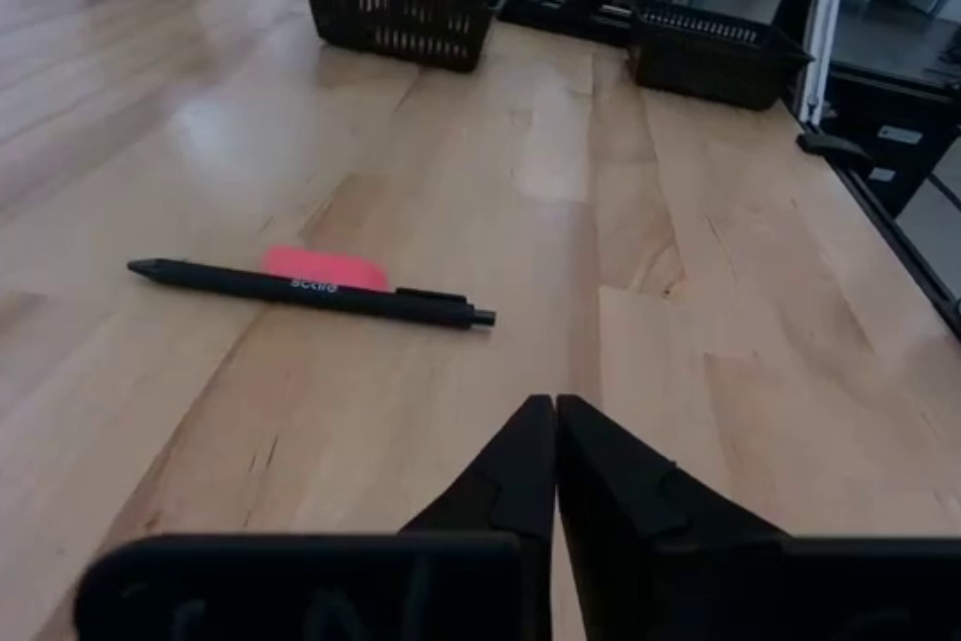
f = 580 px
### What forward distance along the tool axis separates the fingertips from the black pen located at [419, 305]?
12.9 cm

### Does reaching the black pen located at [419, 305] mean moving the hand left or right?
left

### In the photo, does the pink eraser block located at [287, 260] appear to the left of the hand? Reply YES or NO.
YES

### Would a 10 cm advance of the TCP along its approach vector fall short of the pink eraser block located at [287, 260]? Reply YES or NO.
YES

